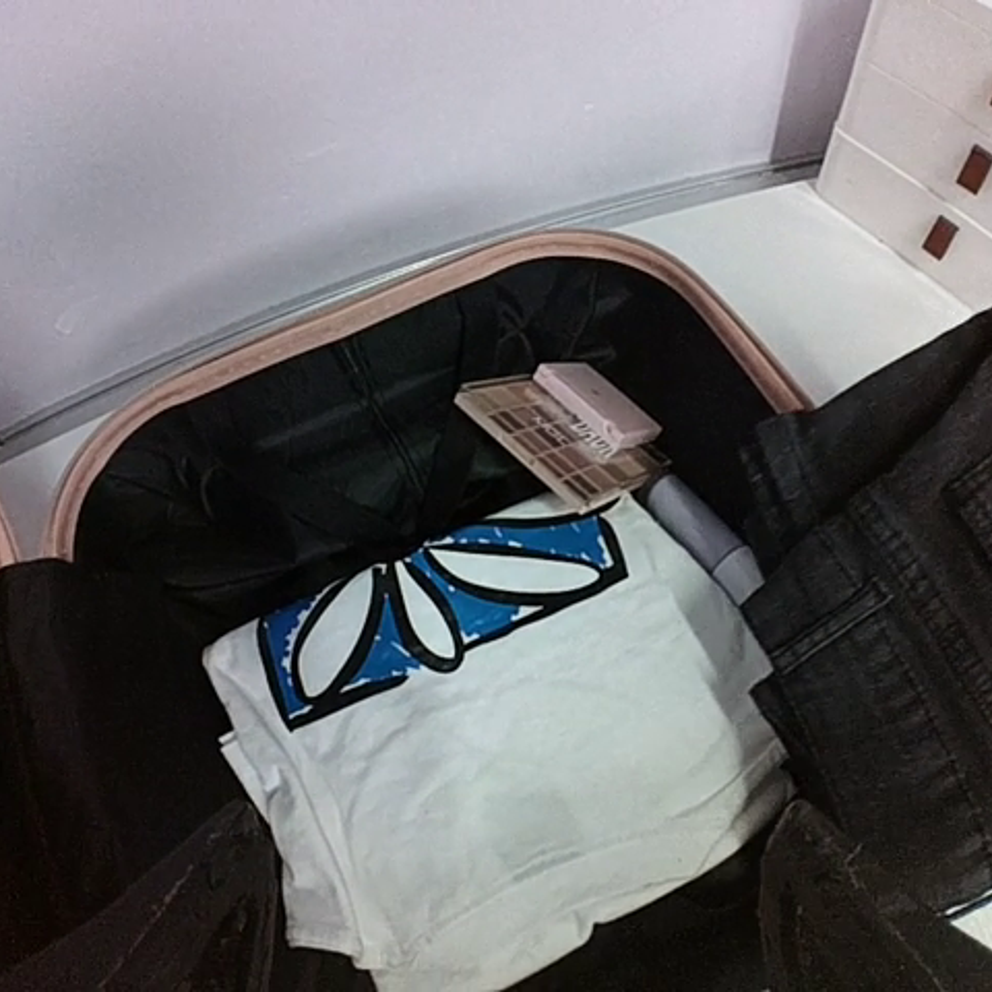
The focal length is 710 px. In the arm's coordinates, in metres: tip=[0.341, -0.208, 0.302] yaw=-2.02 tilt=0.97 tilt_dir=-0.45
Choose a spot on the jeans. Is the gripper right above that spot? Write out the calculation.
Jeans: at (978, 610)
Spot straight below the gripper: (527, 856)
Offset right in the picture: about 0.185 m
Offset up in the picture: about 0.077 m
Picture right, in the arm's axes = (cos(yaw), sin(yaw)) = (cos(-2.02), sin(-2.02)) = (-0.434, -0.901)
Picture up, in the arm's axes = (-sin(yaw), cos(yaw)) = (0.901, -0.434)
Move = offset right * picture right + offset up * picture up = 0.185 * (-0.434, -0.901) + 0.077 * (0.901, -0.434) = (-0.011, -0.200) m
New position = tip + move = (0.341, -0.208) + (-0.011, -0.200) = (0.330, -0.408) m
Distance to move = sqrt((-0.011)^2 + (-0.200)^2) = 0.200 m
Lined up (within 0.02 m)? 0.200 >= 0.02, so no
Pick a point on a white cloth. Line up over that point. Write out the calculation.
White cloth: at (482, 811)
Spot straight below the gripper: (527, 856)
Offset right in the picture: about -0.022 m
Offset up in the picture: about 0.023 m
Picture right, in the arm's axes = (cos(yaw), sin(yaw)) = (cos(-2.02), sin(-2.02)) = (-0.434, -0.901)
Picture up, in the arm's axes = (-sin(yaw), cos(yaw)) = (0.901, -0.434)
Move = offset right * picture right + offset up * picture up = -0.022 * (-0.434, -0.901) + 0.023 * (0.901, -0.434) = (0.030, 0.010) m
New position = tip + move = (0.341, -0.208) + (0.030, 0.010) = (0.371, -0.198) m
Distance to move = sqrt(0.030^2 + 0.010^2) = 0.032 m
Lined up before the move (within 0.02 m)? 0.032 >= 0.02, so no
